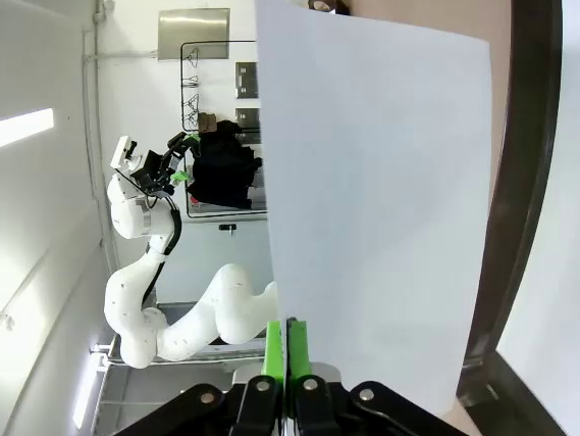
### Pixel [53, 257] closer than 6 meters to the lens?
Yes.

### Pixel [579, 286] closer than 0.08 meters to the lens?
No.

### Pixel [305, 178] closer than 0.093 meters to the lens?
No.

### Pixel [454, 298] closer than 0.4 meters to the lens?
Yes.

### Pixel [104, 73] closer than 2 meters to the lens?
No.

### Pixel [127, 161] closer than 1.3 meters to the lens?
Yes.

